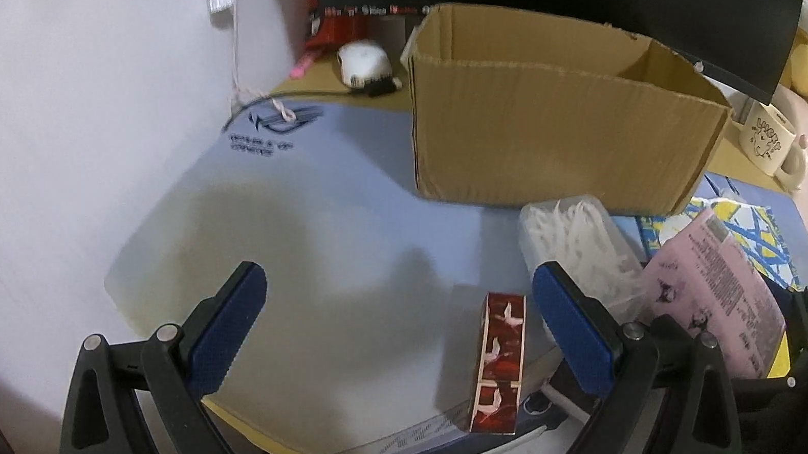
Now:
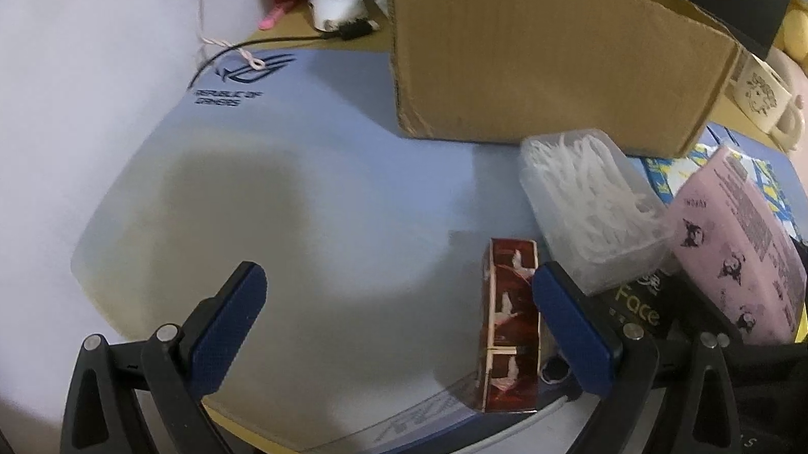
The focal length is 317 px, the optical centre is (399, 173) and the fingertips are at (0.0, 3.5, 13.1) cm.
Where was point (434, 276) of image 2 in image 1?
[437, 321]
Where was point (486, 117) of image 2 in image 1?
[493, 185]
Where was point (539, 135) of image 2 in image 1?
[538, 202]
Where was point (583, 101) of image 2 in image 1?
[580, 170]
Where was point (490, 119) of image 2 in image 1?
[496, 187]
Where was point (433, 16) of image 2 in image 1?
[448, 102]
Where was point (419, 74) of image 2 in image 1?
[434, 148]
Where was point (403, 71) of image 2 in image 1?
[421, 145]
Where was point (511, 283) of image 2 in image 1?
[501, 330]
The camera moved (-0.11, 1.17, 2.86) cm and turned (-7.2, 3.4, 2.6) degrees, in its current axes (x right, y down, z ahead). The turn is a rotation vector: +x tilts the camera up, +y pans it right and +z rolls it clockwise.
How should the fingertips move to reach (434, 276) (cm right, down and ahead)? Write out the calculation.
In image 1: (437, 321)
Lens distortion: too large to triangulate
Depth ≈ 14.1 cm
Right of the camera ≈ 1.6 cm
Down from the camera ≈ 4.8 cm
From the fingertips = (right, down, depth) − fingertips = (1.6, 4.8, 14.1) − (0.0, 3.5, 13.1) = (1.6, 1.3, 1.0) cm
Between the fingers? maybe
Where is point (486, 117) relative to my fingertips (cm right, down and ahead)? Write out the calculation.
In image 1: (493, 185)
Lens distortion: too large to triangulate
Depth ≈ 17.1 cm
Right of the camera ≈ 4.9 cm
Down from the camera ≈ -3.1 cm
From the fingertips = (right, down, depth) − fingertips = (4.9, -3.1, 17.1) − (0.0, 3.5, 13.1) = (4.9, -6.6, 4.0) cm
Between the fingers? no
